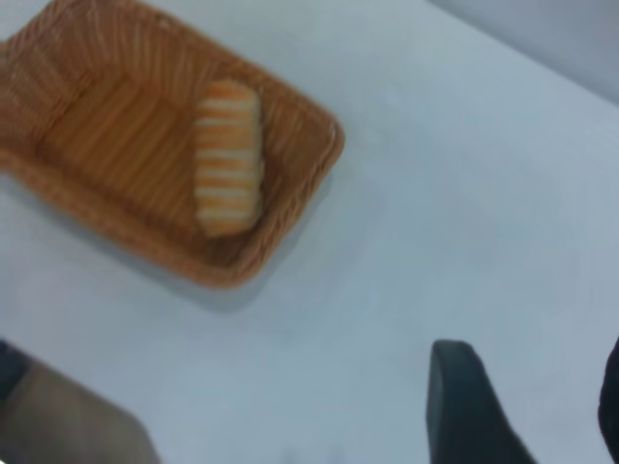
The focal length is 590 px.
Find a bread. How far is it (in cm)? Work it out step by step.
Position in the image: (228, 158)
Endpoints: (228, 235), (230, 80)
Size in the image = sqrt((230 - 228)^2 + (235 - 80)^2) = 155 px
Actual size ≈ 14.2 cm
Depth = focal length * actual size / size in the image = 590 * 14.2 / 155 = 54.1 cm
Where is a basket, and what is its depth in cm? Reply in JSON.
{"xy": [116, 126], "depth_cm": 58.6}
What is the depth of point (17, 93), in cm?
53.4
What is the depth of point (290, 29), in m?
0.67
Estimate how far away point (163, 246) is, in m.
0.48
